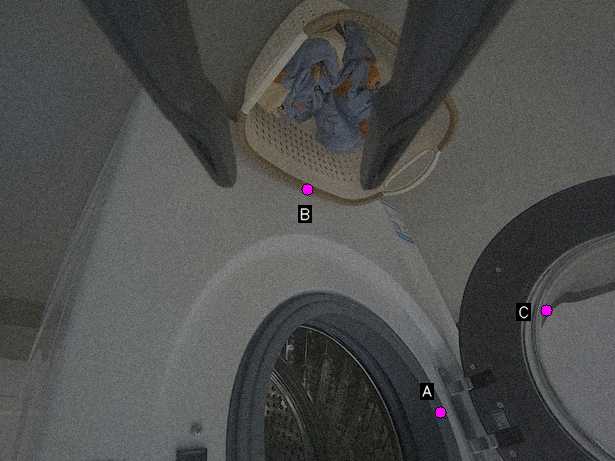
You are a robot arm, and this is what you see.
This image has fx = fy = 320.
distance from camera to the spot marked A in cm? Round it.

42 cm

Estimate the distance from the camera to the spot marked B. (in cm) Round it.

48 cm

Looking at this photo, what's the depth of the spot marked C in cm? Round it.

43 cm

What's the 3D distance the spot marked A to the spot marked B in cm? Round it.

36 cm

